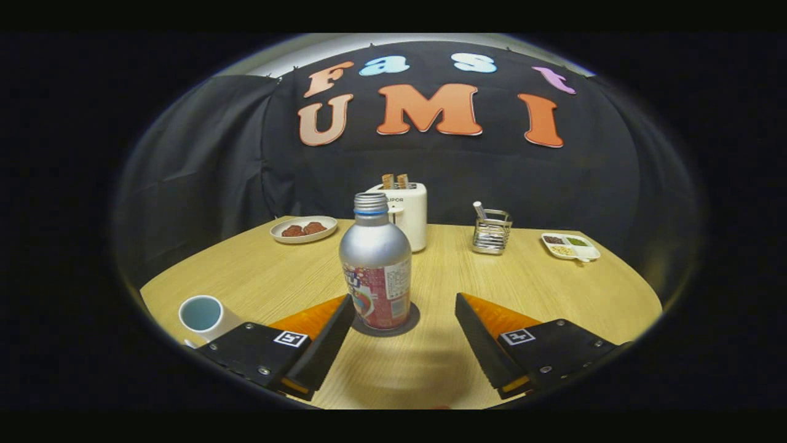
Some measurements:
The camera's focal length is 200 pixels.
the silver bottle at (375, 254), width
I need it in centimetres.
6.5 centimetres wide.
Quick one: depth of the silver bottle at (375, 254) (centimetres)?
Its depth is about 16.6 centimetres.
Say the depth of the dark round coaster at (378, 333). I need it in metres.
0.207 metres or so.
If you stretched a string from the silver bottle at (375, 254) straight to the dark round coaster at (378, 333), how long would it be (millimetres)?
Roughly 131 millimetres.
